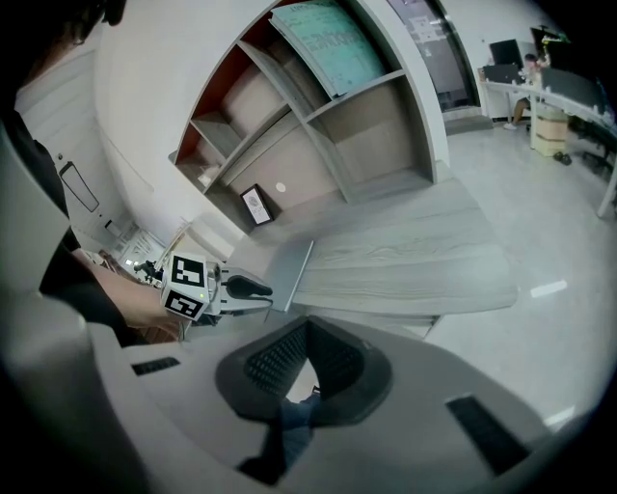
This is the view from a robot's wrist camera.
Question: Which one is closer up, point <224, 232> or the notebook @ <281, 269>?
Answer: The notebook @ <281, 269>.

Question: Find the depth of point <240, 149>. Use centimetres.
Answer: 39.9 centimetres.

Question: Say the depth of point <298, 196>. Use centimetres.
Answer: 65.1 centimetres.

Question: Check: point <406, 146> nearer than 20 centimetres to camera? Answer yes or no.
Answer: No.

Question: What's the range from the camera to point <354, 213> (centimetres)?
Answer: 40.7 centimetres.

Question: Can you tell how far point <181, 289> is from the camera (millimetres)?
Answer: 156 millimetres.

